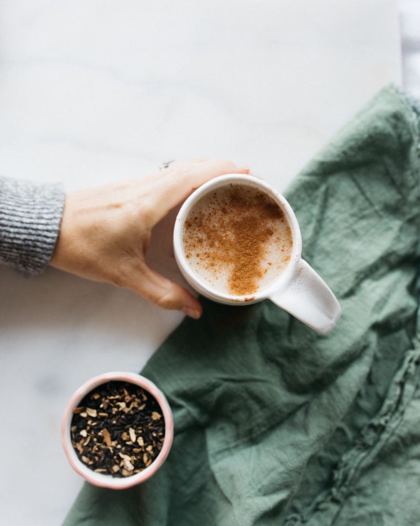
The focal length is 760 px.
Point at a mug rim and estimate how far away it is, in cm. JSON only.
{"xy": [198, 280], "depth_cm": 49.4}
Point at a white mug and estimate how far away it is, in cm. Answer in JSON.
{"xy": [288, 282], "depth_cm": 49.0}
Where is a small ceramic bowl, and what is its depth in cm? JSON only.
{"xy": [104, 477], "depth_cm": 52.9}
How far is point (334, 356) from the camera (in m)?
0.570
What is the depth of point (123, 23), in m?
0.596
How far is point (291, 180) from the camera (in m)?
0.591
